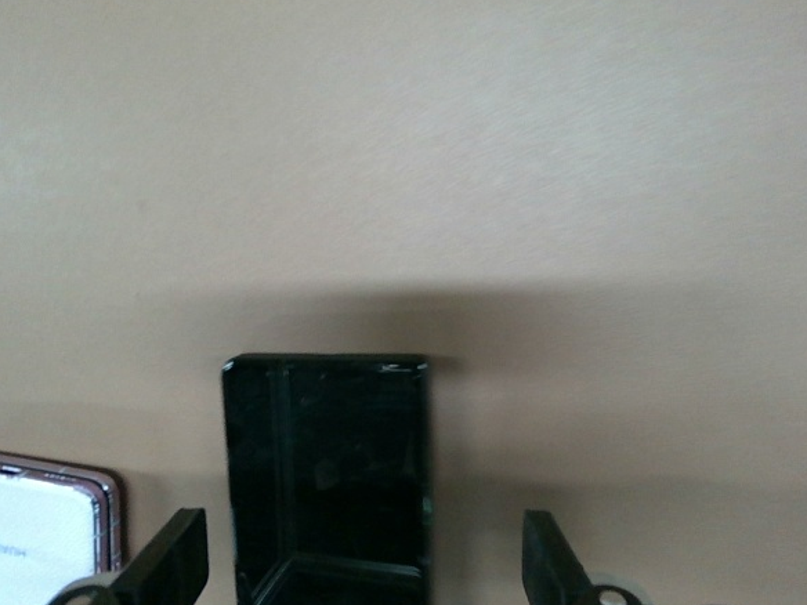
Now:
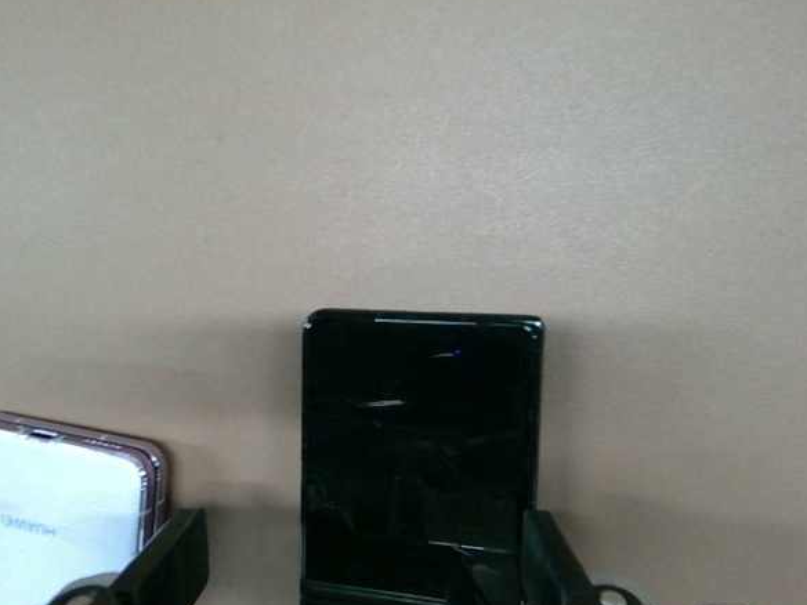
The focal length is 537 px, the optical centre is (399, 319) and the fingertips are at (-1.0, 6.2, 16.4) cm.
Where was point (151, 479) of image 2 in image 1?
[103, 506]
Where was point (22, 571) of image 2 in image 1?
[1, 586]
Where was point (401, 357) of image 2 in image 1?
[303, 397]
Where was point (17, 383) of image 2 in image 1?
out of view
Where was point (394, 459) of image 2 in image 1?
[305, 485]
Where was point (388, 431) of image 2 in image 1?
[299, 461]
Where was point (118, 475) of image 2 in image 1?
[73, 505]
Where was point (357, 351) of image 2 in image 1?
[266, 393]
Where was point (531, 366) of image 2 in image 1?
[415, 405]
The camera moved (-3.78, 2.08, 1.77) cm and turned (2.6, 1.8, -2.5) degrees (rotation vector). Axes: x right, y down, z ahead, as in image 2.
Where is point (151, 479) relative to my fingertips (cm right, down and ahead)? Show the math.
Same point in image 1: (103, 506)
Lens distortion: small
Without the rotation = (103, 506) rotated by (-2.6, -1.8, 2.5) degrees = (67, 524)
Shift in x = 67 − 151 = -84 px
Pixels from centre = 67 − 399 = -332 px
Depth = (focal length × move right − pixels from centre × move ahead) ÷ shift = (537 × (-3.78) − (-332) × 1.77) ÷ (-84) = (-2029.86 − (-587.64)) ÷ (-84) = -1442.22 ÷ (-84) = 17.2 cm
Right of the camera = (x − centre x) × depth ÷ focal length = (151 − 399) × 17.2 ÷ 537 = -7.9 cm
Down from the camera = (y − centre y) × depth ÷ focal length = (479 − 319) × 17.2 ÷ 537 = 5.1 cm
Offset = (right, down, depth) − fingertips = (-7.9, 5.1, 17.2) − (-1.0, 6.2, 16.4) = (-6.9, -1.1, 0.8) cm
Between the fingers? no
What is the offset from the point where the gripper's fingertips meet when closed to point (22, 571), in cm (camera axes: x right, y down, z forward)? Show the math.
Same point in image 1: (1, 586)
Lens distortion: small
Without the rotation = (1, 586) rotated by (-2.6, -1.8, 2.5) degrees = (-48, 605)
Shift in x = -48 − 22 = -70 px
Pixels from centre = -48 − 399 = -447 px
Depth = (focal length × move right − pixels from centre × move ahead) ÷ shift = (537 × (-3.78) − (-447) × 1.77) ÷ (-70) = (-2029.86 − (-791.19)) ÷ (-70) = -1238.67 ÷ (-70) = 17.7 cm
Right of the camera ≈ -12.6 cm
Down from the camera ≈ 8.4 cm
Offset = (right, down, depth) − fingertips = (-12.6, 8.4, 17.7) − (-1.0, 6.2, 16.4) = (-11.6, 2.2, 1.3) cm
Between the fingers? no
